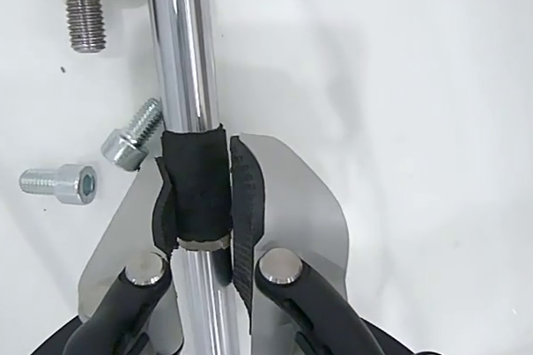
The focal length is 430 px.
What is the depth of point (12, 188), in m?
0.138
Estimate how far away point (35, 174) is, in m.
0.135
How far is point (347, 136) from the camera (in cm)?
13.4
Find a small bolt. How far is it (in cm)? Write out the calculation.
Location: (72, 182)
Endpoints: (19, 182), (96, 185)
Span in the image = √((96 − 19)² + (185 − 182)²) = 77 px
Actual span ≈ 2.4 cm
Distance = focal length × actual span ÷ span in the image = 430 × 2.4 ÷ 77 = 13.4 cm
